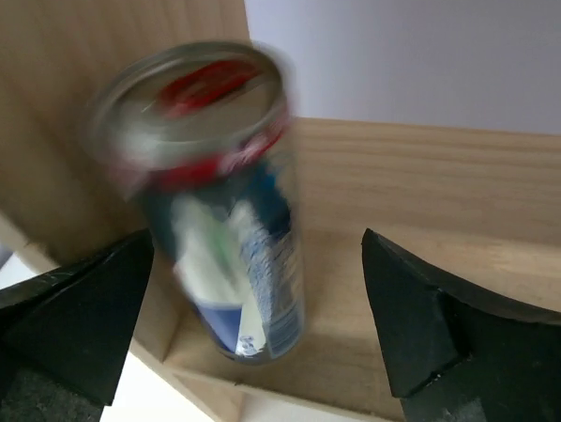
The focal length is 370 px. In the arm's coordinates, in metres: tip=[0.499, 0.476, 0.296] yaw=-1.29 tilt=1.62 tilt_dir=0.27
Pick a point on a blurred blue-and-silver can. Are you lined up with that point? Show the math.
Blurred blue-and-silver can: at (228, 206)
Going straight down, the gripper lands at: (301, 406)
Offset right in the picture ≈ 0.001 m
Offset up in the picture ≈ -0.024 m (measured parallel to the ground, though from here the point appears above the landing spot)
Picture right, in the arm's axes = (cos(yaw), sin(yaw)) = (cos(-1.29), sin(-1.29)) = (0.277, -0.961)
Picture up, in the arm's axes = (-sin(yaw), cos(yaw)) = (0.961, 0.277)
Move = offset right * picture right + offset up * picture up = 0.001 * (0.277, -0.961) + (-0.024) * (0.961, 0.277) = (-0.023, -0.008) m
Target = tip + move = (0.499, 0.476) + (-0.023, -0.008) = (0.476, 0.468) m
Length of the move = sqrt((-0.023)^2 + (-0.008)^2) = 0.024 m
Lined up (within 0.02 m)? 0.024 >= 0.02, so no
